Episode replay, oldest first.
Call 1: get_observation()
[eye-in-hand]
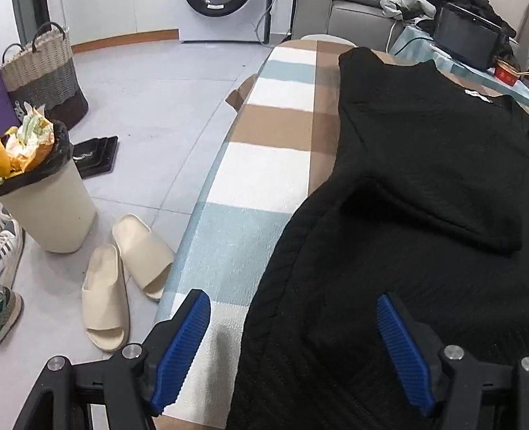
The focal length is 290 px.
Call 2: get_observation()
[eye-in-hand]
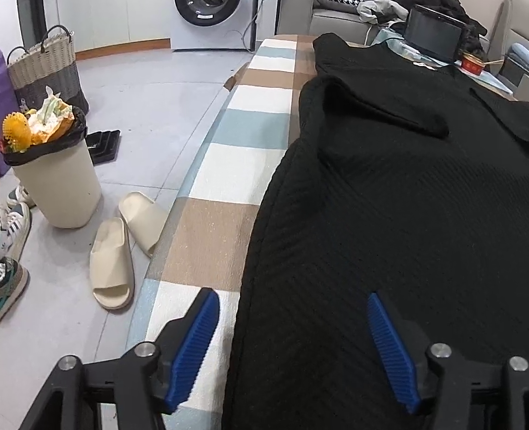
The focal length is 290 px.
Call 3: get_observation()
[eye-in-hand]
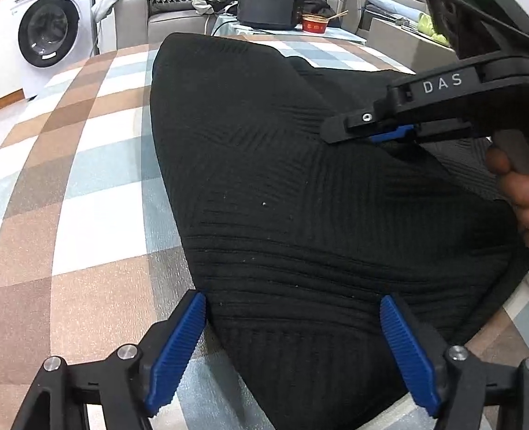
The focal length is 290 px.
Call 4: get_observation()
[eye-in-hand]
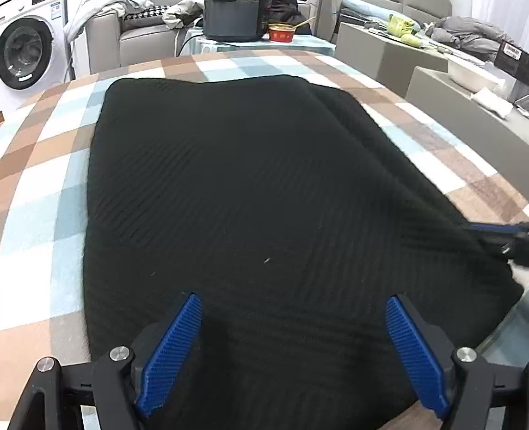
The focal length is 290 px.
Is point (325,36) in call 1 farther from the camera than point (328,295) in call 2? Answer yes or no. Yes
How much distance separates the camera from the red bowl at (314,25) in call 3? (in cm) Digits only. 106.3
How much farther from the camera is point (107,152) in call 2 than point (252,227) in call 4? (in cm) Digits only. 90.6
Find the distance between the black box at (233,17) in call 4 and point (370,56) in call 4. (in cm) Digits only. 59.5
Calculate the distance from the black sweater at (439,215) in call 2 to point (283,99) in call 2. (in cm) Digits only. 24.2
